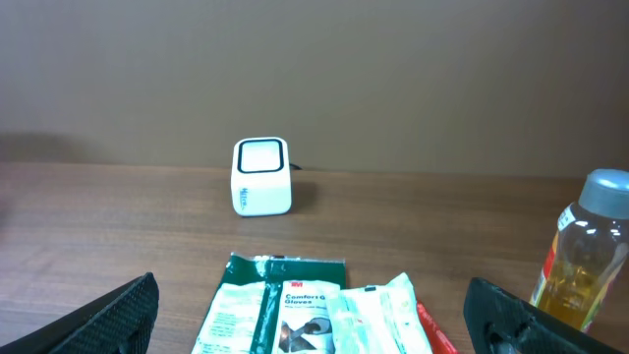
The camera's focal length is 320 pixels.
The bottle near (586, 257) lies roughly 9.6 in from the fingertips.
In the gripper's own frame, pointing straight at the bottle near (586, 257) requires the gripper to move down.
